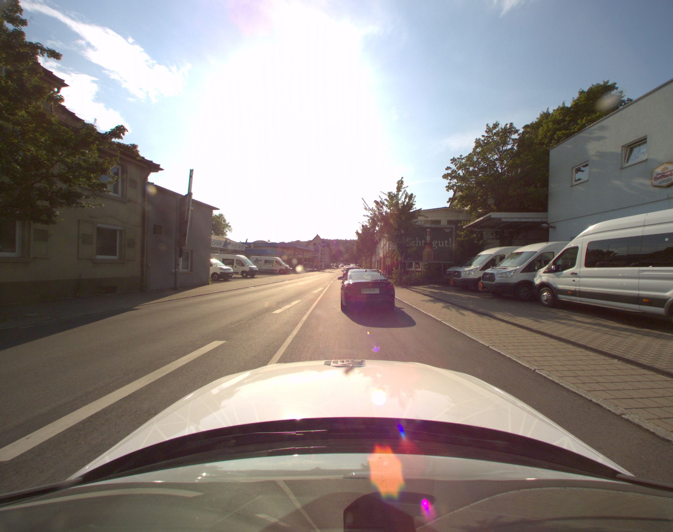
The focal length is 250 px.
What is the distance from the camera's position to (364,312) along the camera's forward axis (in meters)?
7.93

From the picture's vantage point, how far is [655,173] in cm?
983

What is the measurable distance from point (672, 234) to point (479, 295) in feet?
21.9

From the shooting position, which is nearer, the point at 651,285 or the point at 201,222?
the point at 651,285

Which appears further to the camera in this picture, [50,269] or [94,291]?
[94,291]

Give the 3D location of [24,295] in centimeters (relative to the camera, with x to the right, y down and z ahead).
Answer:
(-1096, 106, 872)

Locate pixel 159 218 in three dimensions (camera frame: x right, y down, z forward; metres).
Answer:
(-10.07, -2.51, 13.97)

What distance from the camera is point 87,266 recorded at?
10613 millimetres

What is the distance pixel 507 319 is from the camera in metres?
6.79

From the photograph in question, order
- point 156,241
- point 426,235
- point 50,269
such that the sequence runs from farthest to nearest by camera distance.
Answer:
point 426,235, point 156,241, point 50,269

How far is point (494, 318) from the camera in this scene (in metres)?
6.86

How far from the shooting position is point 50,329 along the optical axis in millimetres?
6129

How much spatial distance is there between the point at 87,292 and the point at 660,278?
18.4m

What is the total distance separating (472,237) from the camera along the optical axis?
60.8 feet

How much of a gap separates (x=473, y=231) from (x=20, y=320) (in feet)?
78.0

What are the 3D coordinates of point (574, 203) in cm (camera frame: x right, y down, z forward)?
(1252, -323, 1353)

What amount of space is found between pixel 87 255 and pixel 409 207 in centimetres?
1662

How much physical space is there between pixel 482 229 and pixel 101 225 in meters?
22.3

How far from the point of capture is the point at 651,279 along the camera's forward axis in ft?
18.6

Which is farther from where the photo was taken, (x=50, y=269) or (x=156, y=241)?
(x=156, y=241)

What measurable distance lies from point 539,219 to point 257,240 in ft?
151

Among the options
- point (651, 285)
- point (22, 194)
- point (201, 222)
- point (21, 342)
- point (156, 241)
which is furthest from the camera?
point (201, 222)

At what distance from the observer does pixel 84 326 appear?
630 centimetres
